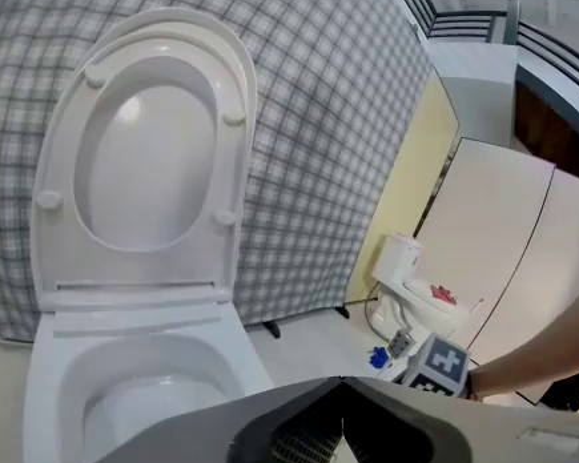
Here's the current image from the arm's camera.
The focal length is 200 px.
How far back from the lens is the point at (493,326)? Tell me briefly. The point at (493,326) sits about 92 cm away.
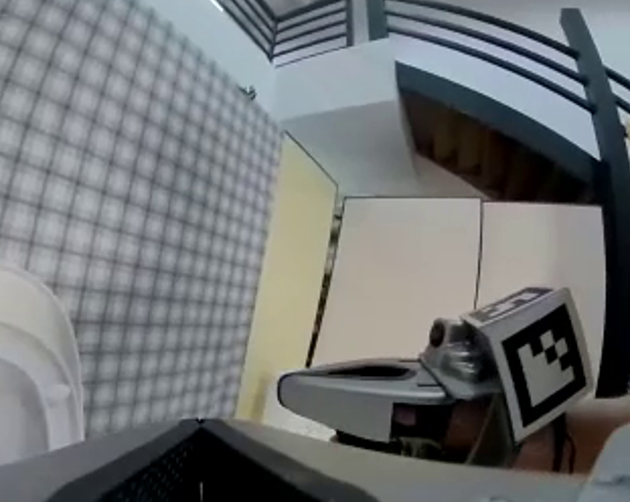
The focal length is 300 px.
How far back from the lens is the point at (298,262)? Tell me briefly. The point at (298,262) sits about 161 cm away.
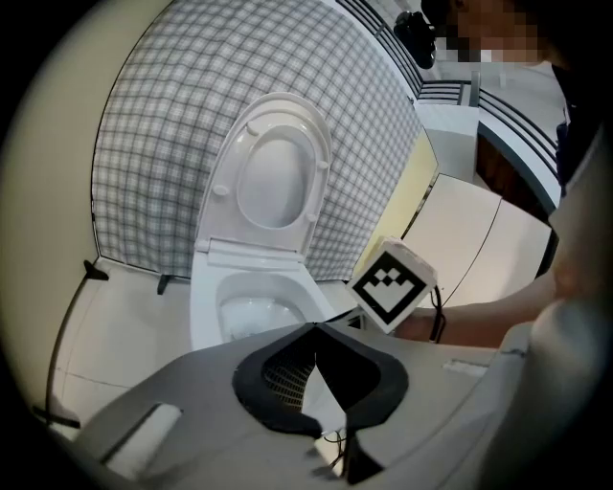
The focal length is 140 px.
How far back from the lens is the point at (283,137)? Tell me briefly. The point at (283,137) sits about 41 cm away.
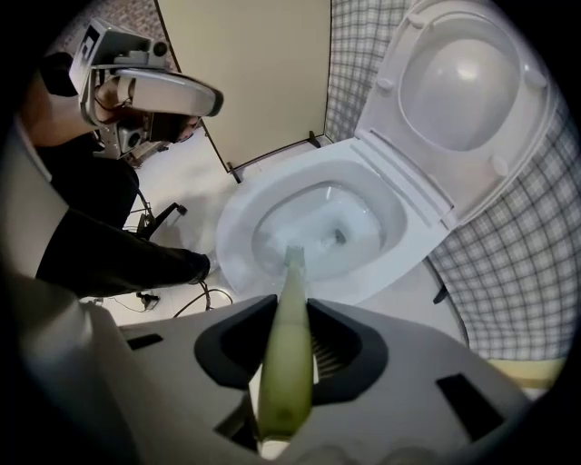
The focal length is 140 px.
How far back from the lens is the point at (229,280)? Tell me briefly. The point at (229,280) sits about 21 cm away.
